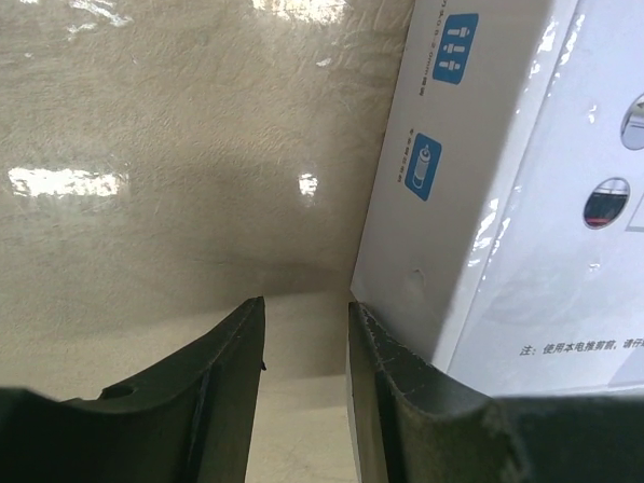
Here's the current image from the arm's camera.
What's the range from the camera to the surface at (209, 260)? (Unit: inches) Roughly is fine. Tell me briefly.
Maybe 6 inches.

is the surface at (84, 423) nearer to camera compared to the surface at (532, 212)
Yep

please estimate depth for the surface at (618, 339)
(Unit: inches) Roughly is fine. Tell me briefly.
5 inches, roughly.

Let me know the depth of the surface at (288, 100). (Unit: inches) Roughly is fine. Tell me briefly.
Close to 5 inches.

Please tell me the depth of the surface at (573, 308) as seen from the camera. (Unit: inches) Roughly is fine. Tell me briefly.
I'd say 4 inches.

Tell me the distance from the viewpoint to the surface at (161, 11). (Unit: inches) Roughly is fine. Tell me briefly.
Maybe 4 inches.

